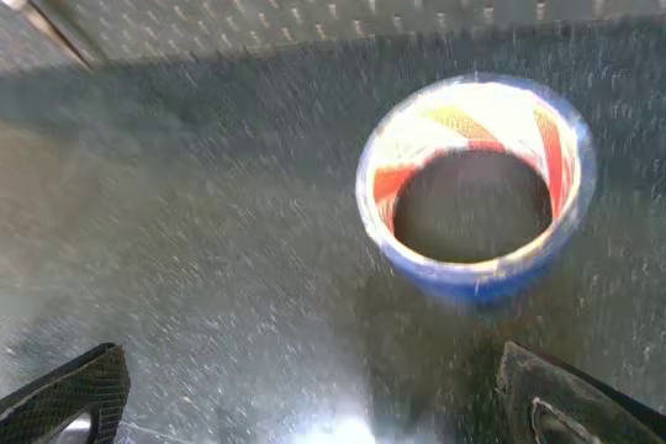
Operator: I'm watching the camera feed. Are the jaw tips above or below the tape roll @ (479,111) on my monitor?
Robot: The jaw tips appear below the tape roll @ (479,111) in the photo.
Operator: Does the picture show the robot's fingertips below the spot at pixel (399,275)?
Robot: Yes.
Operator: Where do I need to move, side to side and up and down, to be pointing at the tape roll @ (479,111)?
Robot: Shift 0.072m to the right and 0.033m up.
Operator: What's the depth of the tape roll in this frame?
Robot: Approximately 0.181m.
